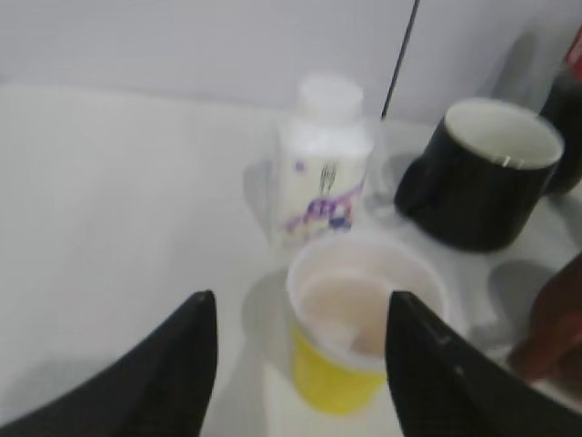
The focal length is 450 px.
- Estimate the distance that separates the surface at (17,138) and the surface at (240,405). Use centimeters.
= 28.9
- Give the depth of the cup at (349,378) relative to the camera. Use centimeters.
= 18.8
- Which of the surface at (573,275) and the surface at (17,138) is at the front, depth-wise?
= surface at (573,275)
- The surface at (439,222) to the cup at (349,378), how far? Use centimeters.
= 17.4
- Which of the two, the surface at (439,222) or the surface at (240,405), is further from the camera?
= surface at (439,222)
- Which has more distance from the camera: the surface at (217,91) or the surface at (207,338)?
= surface at (217,91)
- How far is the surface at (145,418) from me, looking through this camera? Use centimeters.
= 7.2
